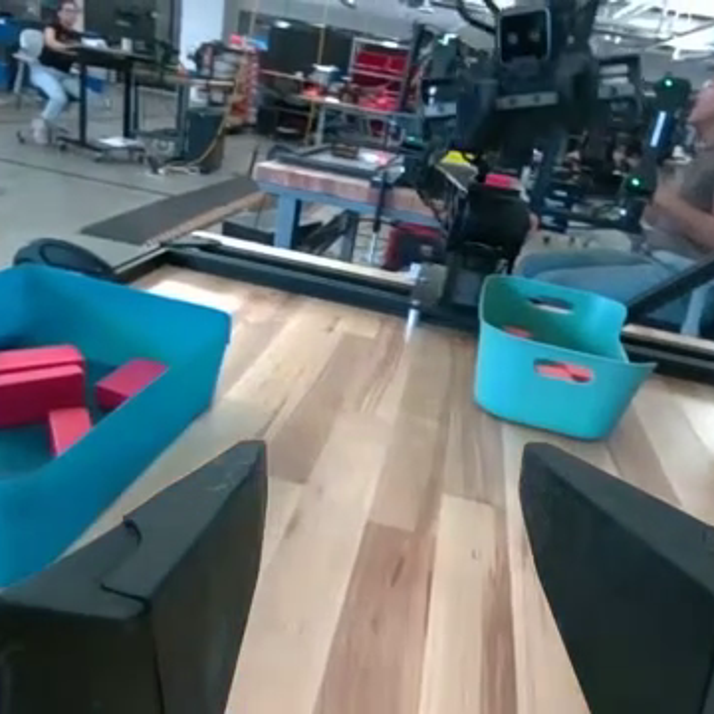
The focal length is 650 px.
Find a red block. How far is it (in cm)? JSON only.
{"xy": [28, 393], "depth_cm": 41.3}
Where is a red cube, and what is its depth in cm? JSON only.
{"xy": [68, 419], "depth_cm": 40.4}
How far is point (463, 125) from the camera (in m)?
0.562
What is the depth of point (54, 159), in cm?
520.6
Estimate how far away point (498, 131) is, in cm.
55.8
